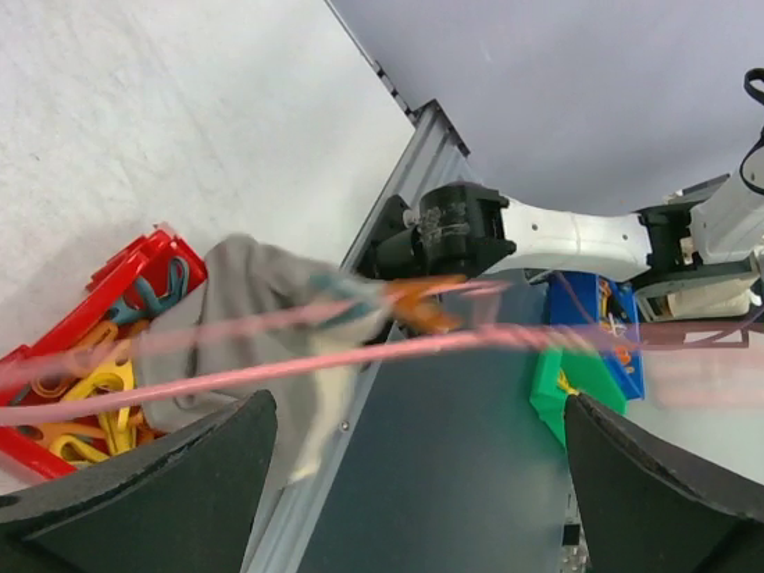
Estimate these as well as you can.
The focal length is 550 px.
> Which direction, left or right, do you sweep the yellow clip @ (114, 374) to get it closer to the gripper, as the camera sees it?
right
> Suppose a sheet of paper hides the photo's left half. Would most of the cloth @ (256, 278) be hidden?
yes
